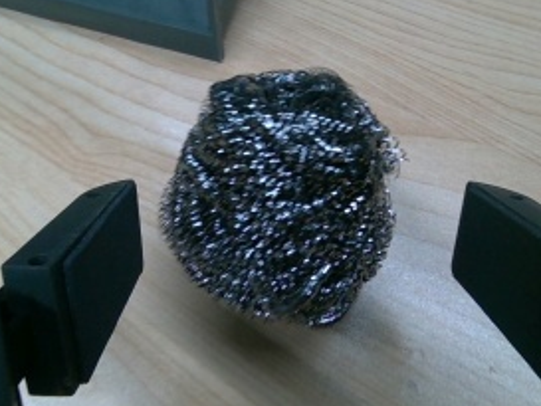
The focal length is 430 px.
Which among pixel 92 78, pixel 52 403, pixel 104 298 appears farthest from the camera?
pixel 92 78

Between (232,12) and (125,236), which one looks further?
(232,12)

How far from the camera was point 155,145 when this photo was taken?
158 millimetres

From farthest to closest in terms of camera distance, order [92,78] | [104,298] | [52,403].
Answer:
1. [92,78]
2. [52,403]
3. [104,298]

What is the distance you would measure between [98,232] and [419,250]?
102 millimetres

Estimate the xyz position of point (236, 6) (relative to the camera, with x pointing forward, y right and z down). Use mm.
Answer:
(189, -15, -87)

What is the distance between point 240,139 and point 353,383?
77mm

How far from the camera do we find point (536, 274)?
76 millimetres

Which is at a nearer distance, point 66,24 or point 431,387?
point 431,387

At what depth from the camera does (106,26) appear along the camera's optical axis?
0.18 metres

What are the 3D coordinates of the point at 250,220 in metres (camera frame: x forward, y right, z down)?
(0.094, -0.004, 0.004)

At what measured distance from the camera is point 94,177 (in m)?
0.15

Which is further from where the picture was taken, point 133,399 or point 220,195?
point 133,399

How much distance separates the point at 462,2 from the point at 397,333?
0.15m

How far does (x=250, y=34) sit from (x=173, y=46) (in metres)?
0.03

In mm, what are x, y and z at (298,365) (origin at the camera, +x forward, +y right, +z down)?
(126, 8, 47)

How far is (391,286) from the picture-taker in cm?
13.6

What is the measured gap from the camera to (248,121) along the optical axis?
0.328 ft

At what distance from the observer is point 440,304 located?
134 mm

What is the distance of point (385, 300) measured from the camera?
0.440ft

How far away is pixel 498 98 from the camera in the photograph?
16.8 centimetres

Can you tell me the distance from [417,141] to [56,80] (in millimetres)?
145

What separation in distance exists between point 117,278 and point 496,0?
0.20 metres
